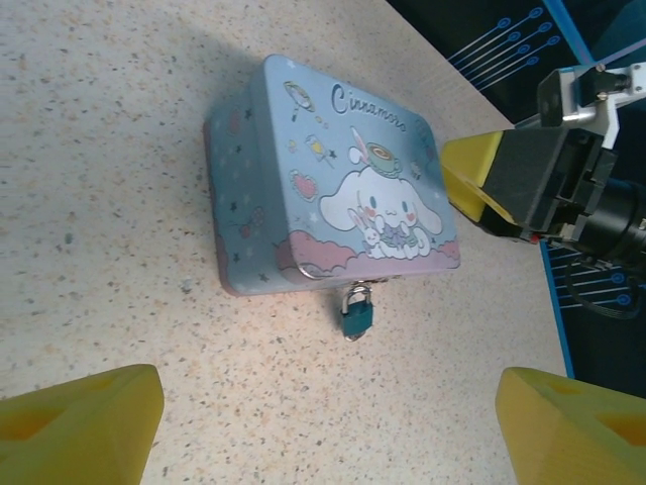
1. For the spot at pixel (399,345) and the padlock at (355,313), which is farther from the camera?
the spot at pixel (399,345)
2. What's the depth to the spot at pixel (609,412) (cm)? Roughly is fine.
about 7 cm
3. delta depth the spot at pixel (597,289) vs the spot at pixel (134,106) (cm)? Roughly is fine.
about 45 cm
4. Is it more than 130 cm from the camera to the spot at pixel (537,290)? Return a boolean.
false
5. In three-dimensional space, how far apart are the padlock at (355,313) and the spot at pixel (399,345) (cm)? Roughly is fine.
about 9 cm
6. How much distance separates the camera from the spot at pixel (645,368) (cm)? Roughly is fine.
about 61 cm
